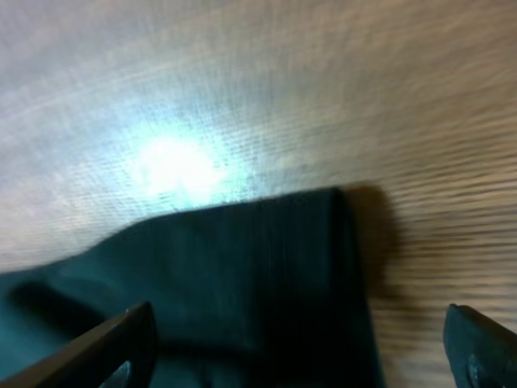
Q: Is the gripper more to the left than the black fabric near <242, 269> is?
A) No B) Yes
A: A) No
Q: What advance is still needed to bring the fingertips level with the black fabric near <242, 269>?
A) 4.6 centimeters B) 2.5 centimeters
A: A) 4.6 centimeters
